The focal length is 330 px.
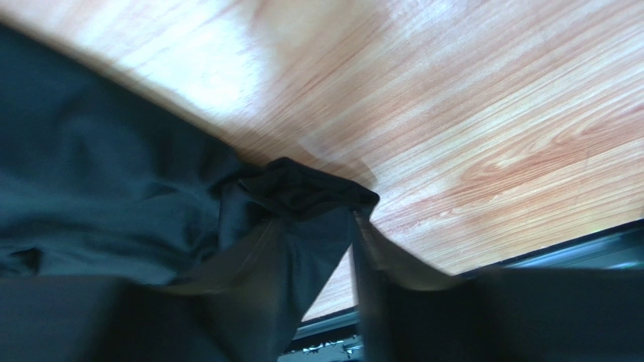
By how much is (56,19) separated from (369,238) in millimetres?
129

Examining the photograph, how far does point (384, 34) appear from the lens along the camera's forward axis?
0.360ft

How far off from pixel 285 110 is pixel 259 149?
0.023 metres

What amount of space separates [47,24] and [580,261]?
0.928 feet

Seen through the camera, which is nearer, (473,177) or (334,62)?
(334,62)

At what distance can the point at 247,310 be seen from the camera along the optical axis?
0.255 ft

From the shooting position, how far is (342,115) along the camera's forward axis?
13.1 centimetres

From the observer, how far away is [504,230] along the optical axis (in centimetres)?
17.3

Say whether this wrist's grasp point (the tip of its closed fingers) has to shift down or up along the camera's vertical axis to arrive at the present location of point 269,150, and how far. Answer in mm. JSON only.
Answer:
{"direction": "up", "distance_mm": 30}

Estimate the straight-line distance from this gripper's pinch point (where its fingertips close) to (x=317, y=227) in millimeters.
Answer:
11

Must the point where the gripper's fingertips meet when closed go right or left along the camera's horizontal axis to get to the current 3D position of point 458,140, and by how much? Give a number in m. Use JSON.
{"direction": "right", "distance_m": 0.060}

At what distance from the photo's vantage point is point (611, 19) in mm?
105

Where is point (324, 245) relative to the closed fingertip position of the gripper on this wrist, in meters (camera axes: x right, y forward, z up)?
(0.004, 0.021, -0.017)

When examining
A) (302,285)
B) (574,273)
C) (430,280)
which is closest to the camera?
(574,273)

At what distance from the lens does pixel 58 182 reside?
5.58 inches

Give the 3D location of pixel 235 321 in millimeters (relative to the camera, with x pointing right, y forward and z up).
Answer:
(-17, 67, -29)

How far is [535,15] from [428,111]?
4.5 cm

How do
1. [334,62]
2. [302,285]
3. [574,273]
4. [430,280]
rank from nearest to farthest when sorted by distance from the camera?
[574,273] < [430,280] < [334,62] < [302,285]

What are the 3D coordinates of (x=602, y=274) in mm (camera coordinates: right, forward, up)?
(30, 34, -10)

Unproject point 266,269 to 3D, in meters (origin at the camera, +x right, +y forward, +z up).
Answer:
(-0.016, 0.102, -0.028)

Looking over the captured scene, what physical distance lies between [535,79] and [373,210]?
8.4 centimetres

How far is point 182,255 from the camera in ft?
0.576

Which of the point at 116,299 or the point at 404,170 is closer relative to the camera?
the point at 116,299

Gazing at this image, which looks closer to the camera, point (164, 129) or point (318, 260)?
point (164, 129)

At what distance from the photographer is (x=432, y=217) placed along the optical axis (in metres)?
0.168

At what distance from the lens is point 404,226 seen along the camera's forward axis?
173mm

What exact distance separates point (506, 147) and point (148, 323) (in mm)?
145
